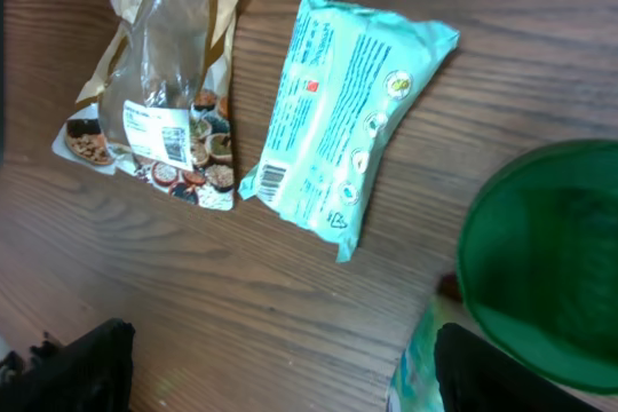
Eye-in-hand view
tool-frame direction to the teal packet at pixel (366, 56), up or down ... Up.
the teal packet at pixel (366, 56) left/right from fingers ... 3.3 centimetres to the right.
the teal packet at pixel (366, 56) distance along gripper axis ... 10.8 centimetres.
